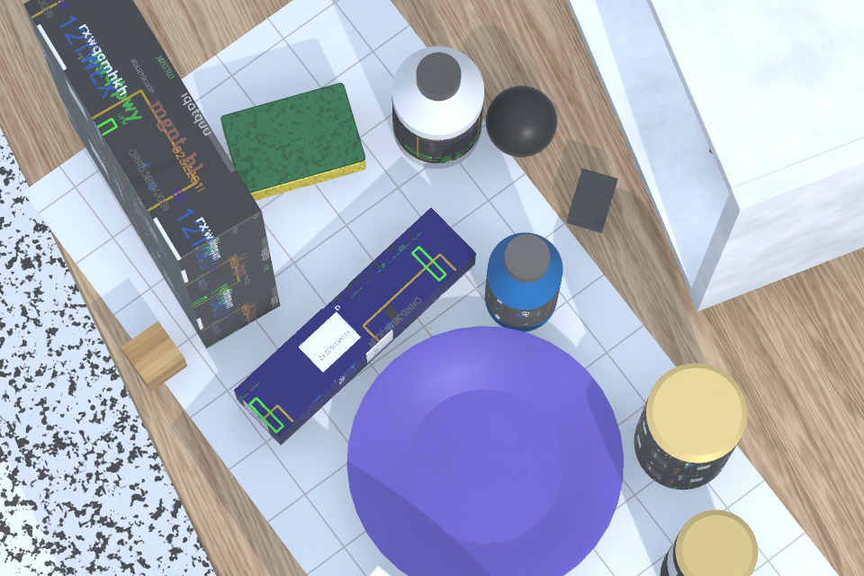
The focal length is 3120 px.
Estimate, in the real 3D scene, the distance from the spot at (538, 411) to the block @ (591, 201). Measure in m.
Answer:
0.15
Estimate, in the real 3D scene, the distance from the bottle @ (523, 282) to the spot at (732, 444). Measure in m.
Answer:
0.17
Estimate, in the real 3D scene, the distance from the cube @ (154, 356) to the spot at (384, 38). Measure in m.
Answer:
0.28
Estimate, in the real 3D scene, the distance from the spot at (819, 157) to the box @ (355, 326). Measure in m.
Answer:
0.39
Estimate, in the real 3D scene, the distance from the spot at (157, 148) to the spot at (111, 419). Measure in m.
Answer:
0.92
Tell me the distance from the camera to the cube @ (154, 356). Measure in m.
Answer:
2.13
